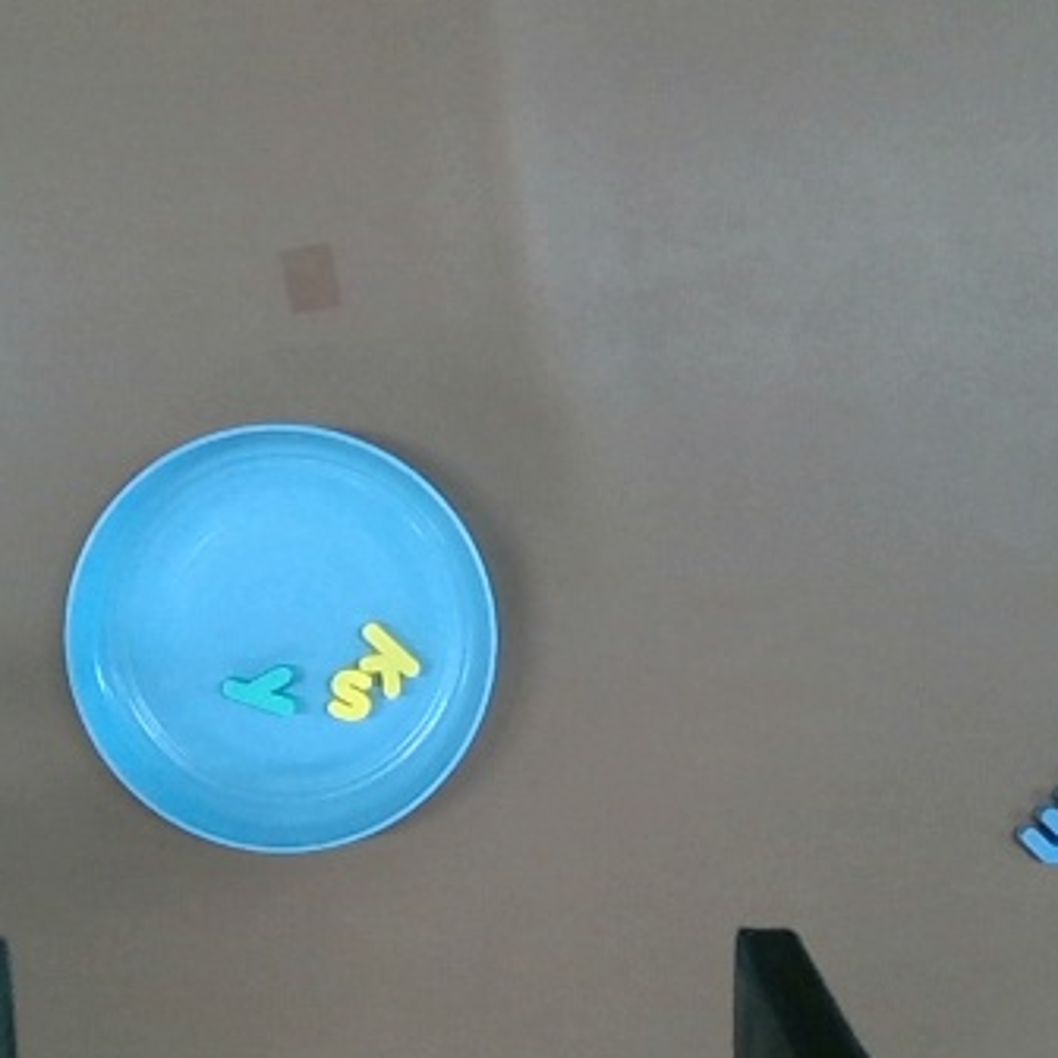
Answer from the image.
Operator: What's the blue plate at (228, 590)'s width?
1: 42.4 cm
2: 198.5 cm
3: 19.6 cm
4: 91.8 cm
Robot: 3
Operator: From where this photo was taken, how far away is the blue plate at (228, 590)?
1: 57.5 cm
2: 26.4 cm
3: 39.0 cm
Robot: 1
